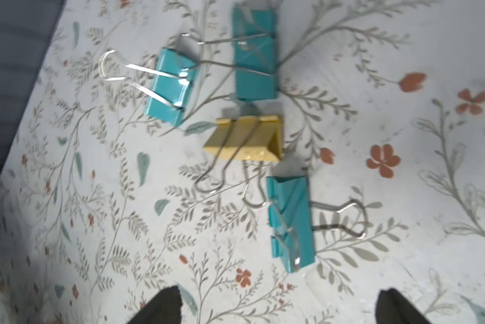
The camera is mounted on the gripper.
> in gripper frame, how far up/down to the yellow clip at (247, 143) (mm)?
up 23
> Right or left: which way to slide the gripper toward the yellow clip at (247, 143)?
left
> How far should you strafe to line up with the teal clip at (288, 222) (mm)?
right 3
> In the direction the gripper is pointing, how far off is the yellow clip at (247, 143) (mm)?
81
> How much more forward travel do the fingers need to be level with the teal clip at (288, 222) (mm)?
57
